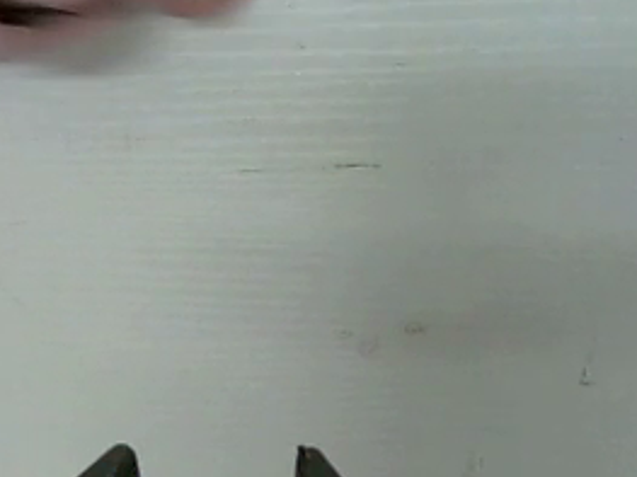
**How do the point at column 287, row 470 and the point at column 609, row 98 compare, which is closer to the camera?
A: the point at column 609, row 98 B: the point at column 287, row 470**
A: the point at column 609, row 98

**Is the point at column 88, row 330 less than 100 mm out from the lens?
A: No B: Yes**
A: No

**In this picture, how far from the camera is the point at column 204, row 35?
A: 250 mm B: 27 mm C: 57 mm D: 119 mm**
A: 250 mm

**What's the 3D distance the point at column 335, row 303 to the point at column 287, row 470?
A: 64 mm B: 118 mm C: 34 mm**
A: 64 mm

**Judging from the image, how far is the point at column 294, row 204 from the point at column 136, row 136?
A: 7 mm B: 47 mm C: 13 mm D: 24 mm**
B: 47 mm

**What is the depth value of the point at column 136, row 136?
A: 264 mm B: 133 mm**
A: 264 mm

**What's the camera depth reading for the point at column 294, row 204?
A: 266 mm B: 122 mm**
A: 266 mm

**Between the point at column 204, row 35 and the point at column 88, row 330, how far is it?
A: 17 mm B: 31 mm C: 99 mm D: 55 mm**
C: 99 mm

